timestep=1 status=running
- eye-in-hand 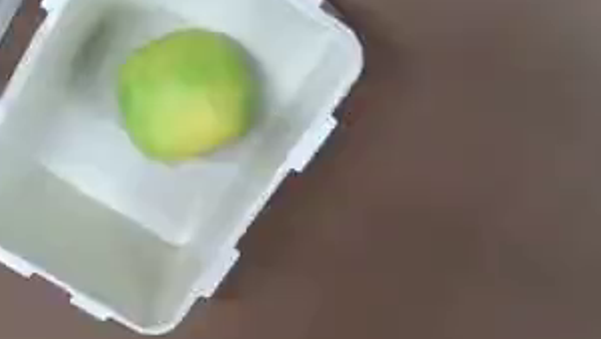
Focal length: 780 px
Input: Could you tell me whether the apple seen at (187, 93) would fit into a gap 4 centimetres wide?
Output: no
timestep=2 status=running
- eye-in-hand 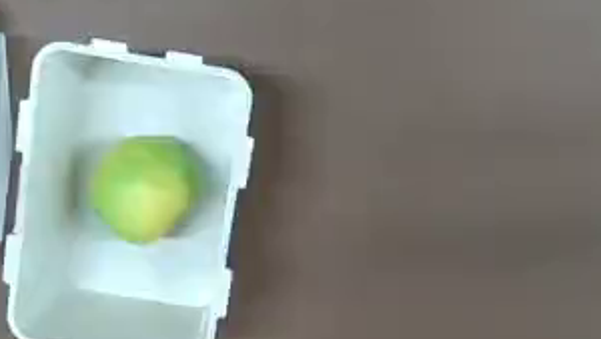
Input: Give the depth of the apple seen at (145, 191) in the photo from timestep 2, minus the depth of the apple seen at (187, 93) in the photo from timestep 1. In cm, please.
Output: 12.5
